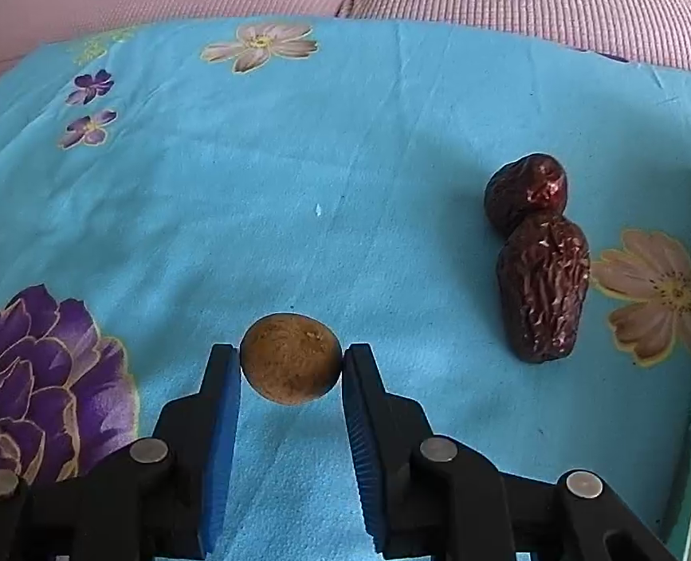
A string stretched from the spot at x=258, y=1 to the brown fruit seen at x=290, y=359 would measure forty-four centimetres.
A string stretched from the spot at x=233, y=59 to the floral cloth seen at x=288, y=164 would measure thirteen centimetres.
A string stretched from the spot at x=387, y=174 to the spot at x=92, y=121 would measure twenty-one centimetres.
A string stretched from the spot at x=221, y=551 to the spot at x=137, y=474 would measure eight centimetres.
